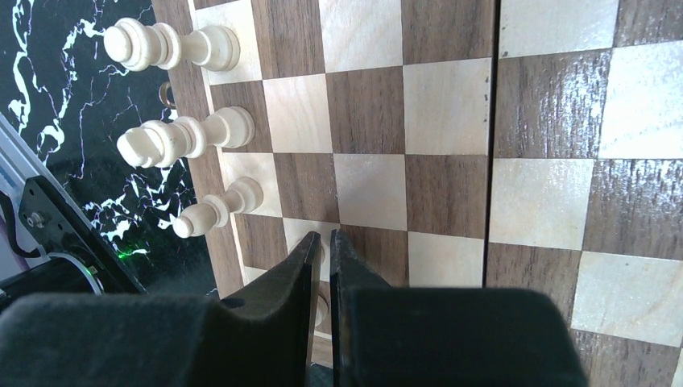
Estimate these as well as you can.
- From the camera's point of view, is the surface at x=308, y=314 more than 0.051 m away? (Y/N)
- Y
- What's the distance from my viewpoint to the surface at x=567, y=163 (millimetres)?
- Roughly 106 mm from the viewpoint.
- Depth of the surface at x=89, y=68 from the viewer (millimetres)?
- The depth is 225 mm.
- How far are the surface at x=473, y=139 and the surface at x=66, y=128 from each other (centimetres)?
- Around 29.0 cm, point to point.
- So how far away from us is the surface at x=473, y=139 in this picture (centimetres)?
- The depth is 11.6 cm.
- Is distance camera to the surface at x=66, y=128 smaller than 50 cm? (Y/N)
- Y
